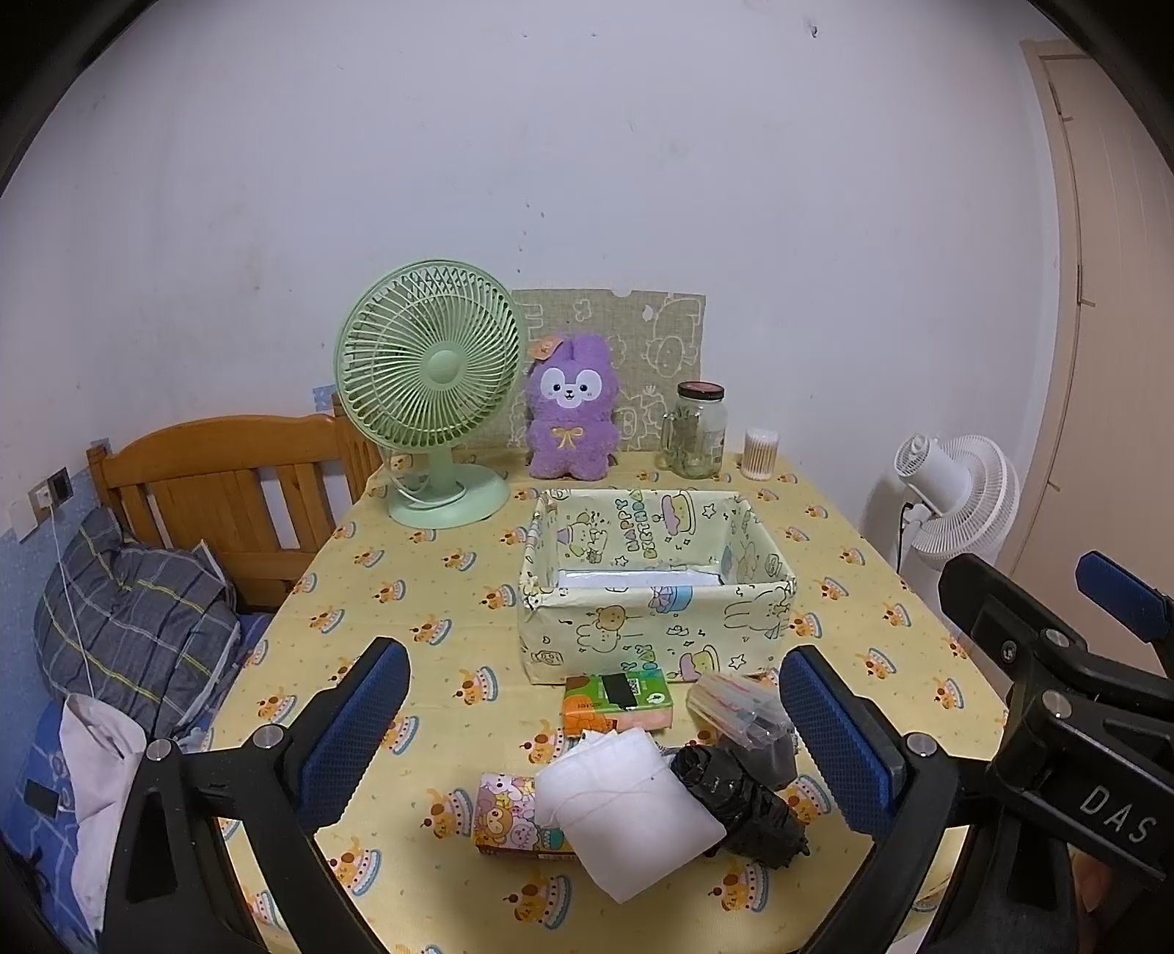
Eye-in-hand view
Q1. Is the claim 'the purple plush toy is nearer the camera than the green fan' false?
A1. Yes

Q2. If this were one lens of a stereo pair, which would show the smaller disparity between left and right images: the green fan or the purple plush toy?
A2. The purple plush toy

Q3. Scanned at equal distance, which of the white cloth at pixel (x=629, y=823) or the purple plush toy would fill more pixels of a time-of-flight sensor's image?
A3. The purple plush toy

